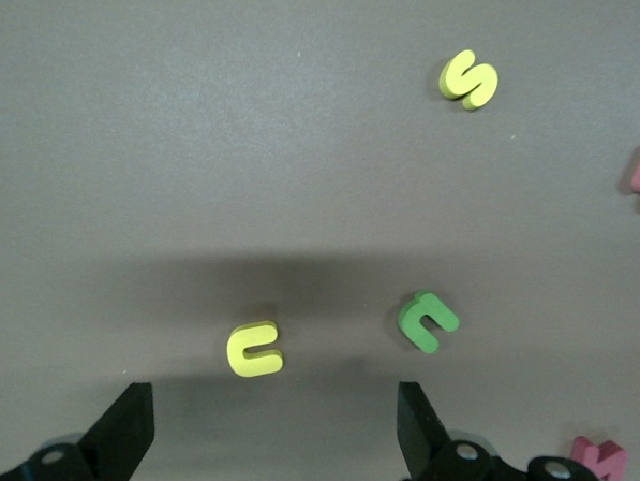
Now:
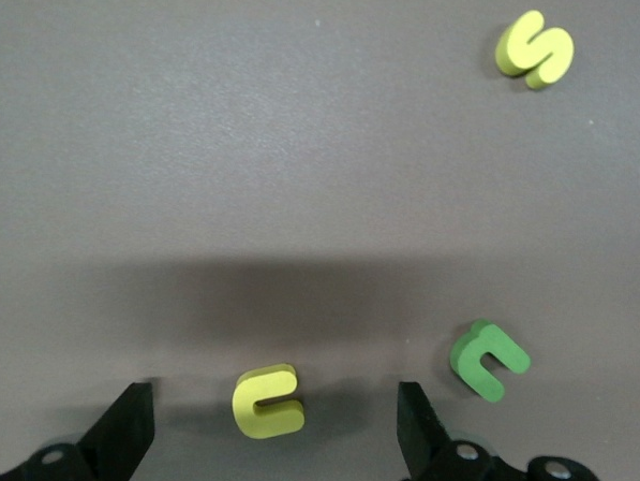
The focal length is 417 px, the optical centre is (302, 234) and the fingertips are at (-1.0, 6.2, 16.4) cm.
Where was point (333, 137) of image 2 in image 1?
[309, 144]
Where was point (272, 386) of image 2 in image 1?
[258, 337]
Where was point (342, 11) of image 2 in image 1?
[318, 44]
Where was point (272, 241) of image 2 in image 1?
[260, 224]
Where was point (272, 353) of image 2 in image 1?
[258, 312]
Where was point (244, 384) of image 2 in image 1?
[236, 335]
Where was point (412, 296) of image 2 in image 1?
[369, 271]
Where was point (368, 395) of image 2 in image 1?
[333, 346]
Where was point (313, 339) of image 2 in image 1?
[291, 302]
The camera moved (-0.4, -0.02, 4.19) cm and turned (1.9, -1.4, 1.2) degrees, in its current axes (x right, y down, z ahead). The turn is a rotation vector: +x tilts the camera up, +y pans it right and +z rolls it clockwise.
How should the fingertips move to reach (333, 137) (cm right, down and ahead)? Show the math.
Same point in image 1: (309, 144)
Lens distortion: small
Without the rotation = (309, 144) rotated by (-1.9, 1.4, -1.2) degrees = (317, 158)
Parallax in y = 158 - 137 = 21 px
Pixels from centre = 158 - 234 = -76 px
Depth = (focal length * move down - pixels from centre * move ahead) / parallax = (417 * (-0.02) - (-76) * 4.19) / 21 = (-8.34 - (-318.44)) / 21 = 310.1 / 21 = 14.8 cm
Right of the camera = (x - centre x) * depth / focal length = (333 - 302) * 14.8 / 417 = 1.1 cm
Down from the camera = (y - centre y) * depth / focal length = (137 - 234) * 14.8 / 417 = -3.4 cm
Offset = (right, down, depth) - fingertips = (1.1, -3.4, 14.8) - (-1.0, 6.2, 16.4) = (2.1, -9.6, -1.6) cm
Is that point where the fingertips would close? no
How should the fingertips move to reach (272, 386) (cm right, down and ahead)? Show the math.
Same point in image 1: (258, 337)
Lens distortion: small
Without the rotation = (258, 337) rotated by (-1.9, 1.4, -1.2) degrees = (270, 352)
Parallax in y = 352 - 386 = -34 px
Pixels from centre = 352 - 234 = 118 px
Depth = (focal length * move down - pixels from centre * move ahead) / parallax = (417 * (-0.02) - 118 * 4.19) / (-34) = (-8.34 - 494.42) / (-34) = -502.76 / (-34) = 14.8 cm
Right of the camera = (x - centre x) * depth / focal length = (272 - 302) * 14.8 / 417 = -1.1 cm
Down from the camera = (y - centre y) * depth / focal length = (386 - 234) * 14.8 / 417 = 5.4 cm
Offset = (right, down, depth) - fingertips = (-1.1, 5.4, 14.8) - (-1.0, 6.2, 16.4) = (-0.1, -0.8, -1.6) cm
Is that point where the fingertips would close? yes
